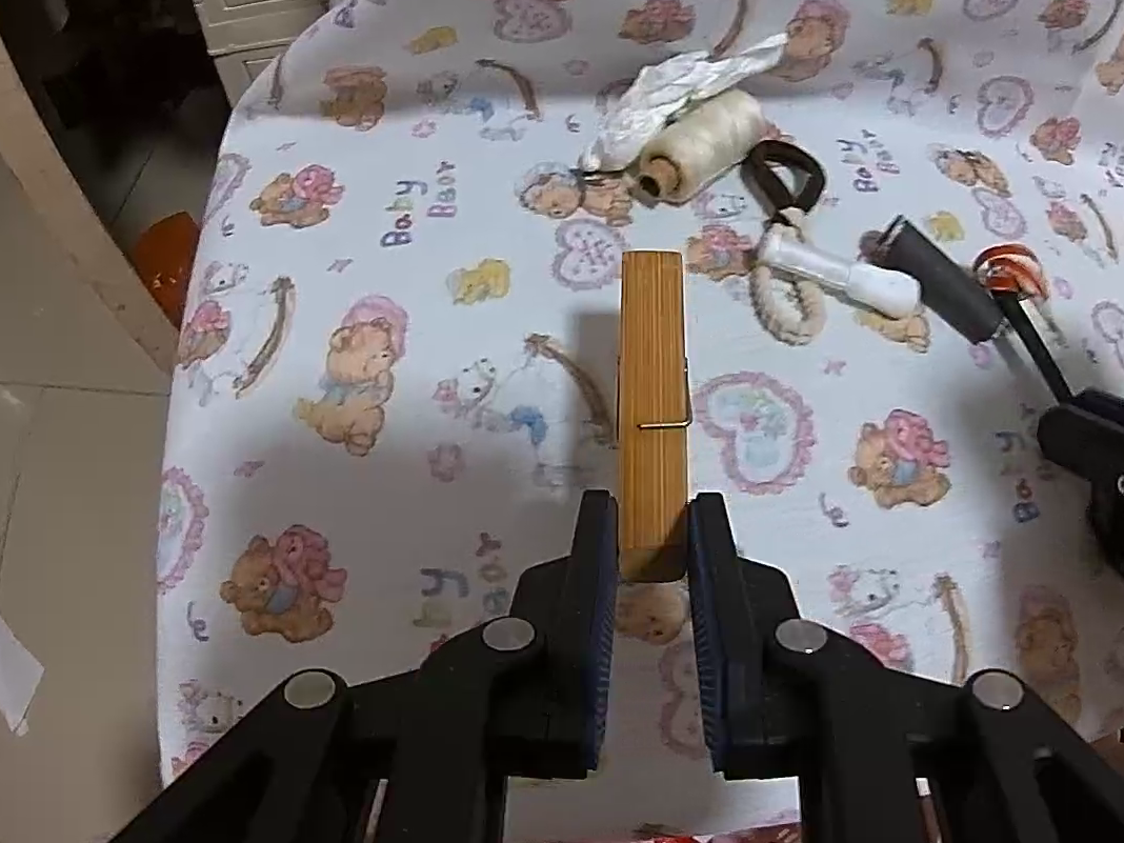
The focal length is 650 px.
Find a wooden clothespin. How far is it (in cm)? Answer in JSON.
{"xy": [656, 413], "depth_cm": 12.8}
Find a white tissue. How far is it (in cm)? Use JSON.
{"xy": [685, 80], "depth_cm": 20.3}
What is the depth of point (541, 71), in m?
0.22
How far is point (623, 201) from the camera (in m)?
0.21
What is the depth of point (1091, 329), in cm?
20.7
